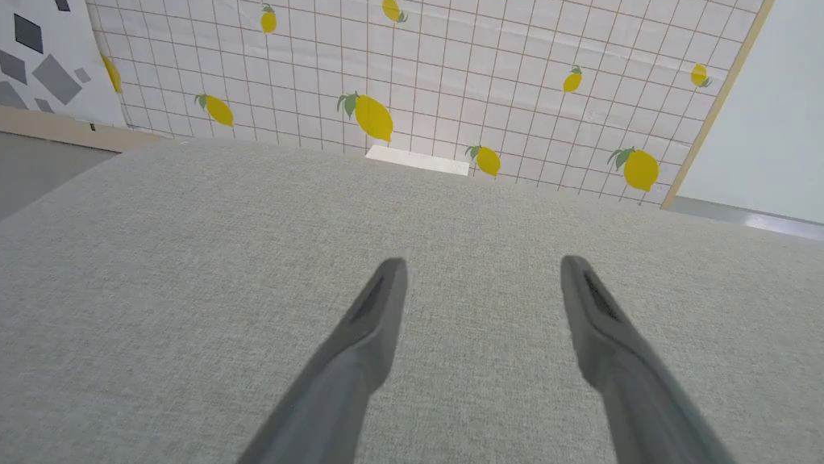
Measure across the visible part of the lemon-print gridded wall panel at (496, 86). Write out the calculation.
Real size ≈ 123.6 cm
Edges: (122, 86), (730, 86)
Apparent size = 730 - 122 = 608 px
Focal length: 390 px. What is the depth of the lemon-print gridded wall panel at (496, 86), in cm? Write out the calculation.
Depth = focal length · real size / apparent size = 390 · 123.6 / 608 = 79.3 cm
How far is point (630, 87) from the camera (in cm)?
74.9
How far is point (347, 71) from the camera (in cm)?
76.2
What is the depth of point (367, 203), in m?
0.286
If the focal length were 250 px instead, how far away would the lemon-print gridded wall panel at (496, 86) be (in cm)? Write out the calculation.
Depth = focal length · real size / apparent size = 250 · 123.6 / 608 = 50.8 cm
